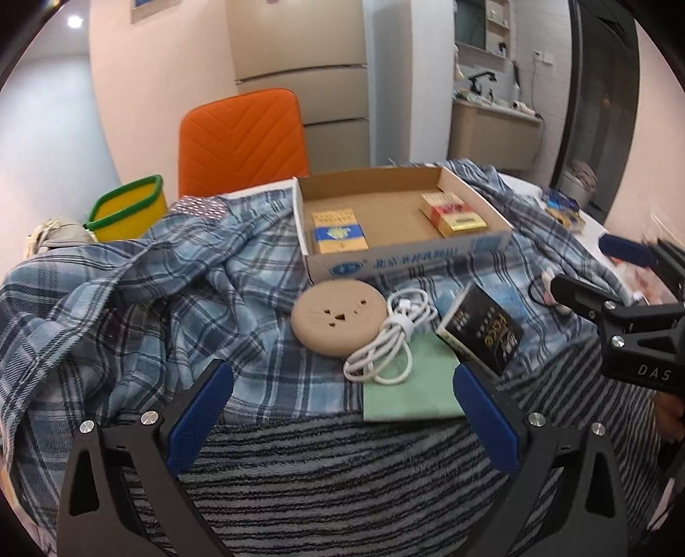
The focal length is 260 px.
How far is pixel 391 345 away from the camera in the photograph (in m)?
0.172

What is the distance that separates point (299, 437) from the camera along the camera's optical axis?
13.1 centimetres

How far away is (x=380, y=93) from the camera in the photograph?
4.070 ft

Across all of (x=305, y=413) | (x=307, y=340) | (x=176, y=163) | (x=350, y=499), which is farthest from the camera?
(x=176, y=163)

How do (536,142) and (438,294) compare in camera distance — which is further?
(536,142)

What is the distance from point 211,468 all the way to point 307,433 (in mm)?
63

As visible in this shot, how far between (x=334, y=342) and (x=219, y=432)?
0.104m

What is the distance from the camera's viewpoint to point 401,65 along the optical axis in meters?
0.930

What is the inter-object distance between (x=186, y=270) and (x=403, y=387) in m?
0.223

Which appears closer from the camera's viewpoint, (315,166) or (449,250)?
(449,250)

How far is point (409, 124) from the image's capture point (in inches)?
43.38

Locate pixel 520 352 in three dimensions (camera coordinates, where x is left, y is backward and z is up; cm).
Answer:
(-15.9, -18.9, -5.9)

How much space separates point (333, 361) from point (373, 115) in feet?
5.466

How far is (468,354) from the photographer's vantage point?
0.171m

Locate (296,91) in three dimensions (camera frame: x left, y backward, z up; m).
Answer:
(0.173, -0.803, 0.751)

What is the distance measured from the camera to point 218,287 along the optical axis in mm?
239

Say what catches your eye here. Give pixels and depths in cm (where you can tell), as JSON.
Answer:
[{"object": "black box", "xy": [483, 329], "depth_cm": 17.2}, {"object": "orange chair", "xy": [243, 137], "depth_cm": 55.4}, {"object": "grey striped fuzzy cloth", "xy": [342, 471], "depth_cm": 11.0}, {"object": "yellow bin", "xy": [128, 205]}, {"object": "blue plaid shirt", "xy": [142, 274], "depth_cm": 18.2}, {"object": "cardboard tray", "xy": [472, 246], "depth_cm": 25.9}]

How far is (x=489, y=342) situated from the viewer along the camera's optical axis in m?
0.169
